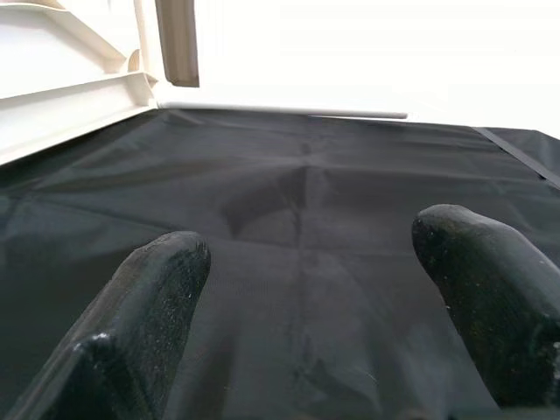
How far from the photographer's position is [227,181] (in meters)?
0.338

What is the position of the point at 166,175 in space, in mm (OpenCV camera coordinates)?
(-108, -28, 335)

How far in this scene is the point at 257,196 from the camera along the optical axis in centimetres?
31.9

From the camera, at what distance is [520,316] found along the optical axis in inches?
2.37

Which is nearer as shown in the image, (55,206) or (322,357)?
(322,357)

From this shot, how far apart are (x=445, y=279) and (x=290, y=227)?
194 millimetres

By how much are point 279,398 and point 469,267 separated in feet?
0.359

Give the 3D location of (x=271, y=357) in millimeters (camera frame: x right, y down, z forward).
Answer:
(-4, 72, 167)

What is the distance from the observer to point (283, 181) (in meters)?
0.357

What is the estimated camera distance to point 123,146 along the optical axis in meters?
0.400

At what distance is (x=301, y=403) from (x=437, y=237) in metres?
0.102

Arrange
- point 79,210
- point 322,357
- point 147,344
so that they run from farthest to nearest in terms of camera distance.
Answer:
point 79,210, point 322,357, point 147,344

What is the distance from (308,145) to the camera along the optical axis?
484mm

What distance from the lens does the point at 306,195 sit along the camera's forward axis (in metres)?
0.338

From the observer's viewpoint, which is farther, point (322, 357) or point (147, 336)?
point (322, 357)

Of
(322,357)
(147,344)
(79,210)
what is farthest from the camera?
(79,210)

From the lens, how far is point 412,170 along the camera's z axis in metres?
0.457

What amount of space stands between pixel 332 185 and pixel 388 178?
89mm

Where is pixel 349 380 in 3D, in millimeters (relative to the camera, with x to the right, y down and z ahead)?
(32, 81, 163)

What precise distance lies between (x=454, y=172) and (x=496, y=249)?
0.436m

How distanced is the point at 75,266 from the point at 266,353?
0.123 m

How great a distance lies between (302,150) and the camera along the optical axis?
46.0cm
